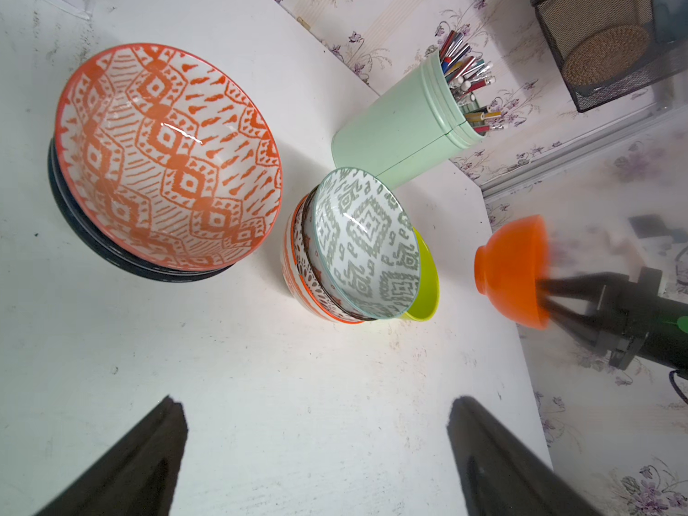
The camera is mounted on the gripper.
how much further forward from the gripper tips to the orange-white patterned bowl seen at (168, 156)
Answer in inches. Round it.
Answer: I'd say 6 in.
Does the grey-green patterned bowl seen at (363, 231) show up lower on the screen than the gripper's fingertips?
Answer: No.
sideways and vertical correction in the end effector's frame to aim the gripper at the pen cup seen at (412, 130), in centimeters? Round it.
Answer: You'd move 10 cm right and 4 cm up.
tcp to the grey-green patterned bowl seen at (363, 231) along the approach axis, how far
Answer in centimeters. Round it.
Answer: About 21 cm, forward only.
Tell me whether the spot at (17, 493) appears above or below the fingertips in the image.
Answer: In the image, the spot at (17, 493) is below the fingertips.
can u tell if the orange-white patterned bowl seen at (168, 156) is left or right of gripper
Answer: Looks like left.
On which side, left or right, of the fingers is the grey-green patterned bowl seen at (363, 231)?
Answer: My answer: right.
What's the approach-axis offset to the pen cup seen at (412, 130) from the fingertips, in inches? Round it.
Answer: Approx. 11 in.
